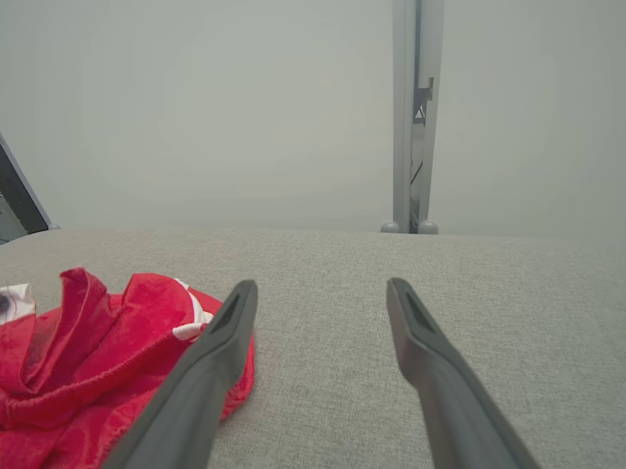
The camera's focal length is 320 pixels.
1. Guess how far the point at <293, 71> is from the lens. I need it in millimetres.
approximately 585 millimetres
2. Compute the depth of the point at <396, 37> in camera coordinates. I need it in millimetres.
approximately 530 millimetres
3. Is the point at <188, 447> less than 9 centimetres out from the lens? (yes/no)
yes
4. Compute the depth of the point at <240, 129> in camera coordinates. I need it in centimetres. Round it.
approximately 65 centimetres
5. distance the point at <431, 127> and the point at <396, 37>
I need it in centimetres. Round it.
approximately 15 centimetres
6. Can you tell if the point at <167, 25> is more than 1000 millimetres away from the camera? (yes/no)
no
